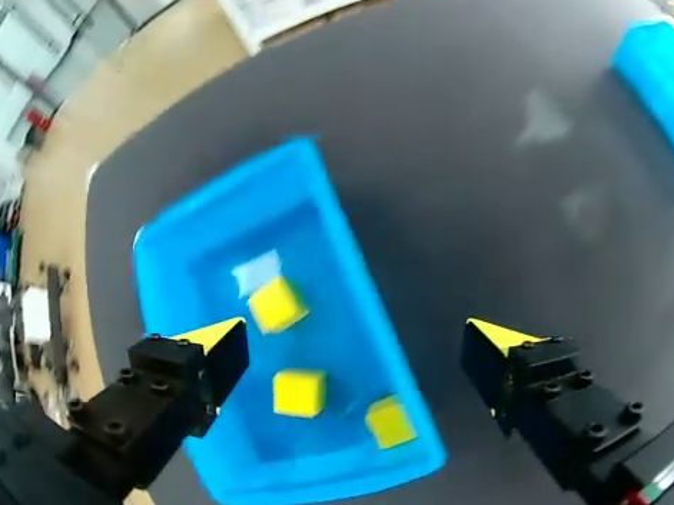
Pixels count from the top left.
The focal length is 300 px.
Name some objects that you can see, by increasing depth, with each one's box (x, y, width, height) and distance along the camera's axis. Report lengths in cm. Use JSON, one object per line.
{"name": "yellow cube", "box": [366, 396, 50, 53], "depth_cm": 16.7}
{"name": "yellow cube", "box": [273, 369, 53, 49], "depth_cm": 18.3}
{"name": "yellow cube", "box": [249, 276, 60, 57], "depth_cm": 20.5}

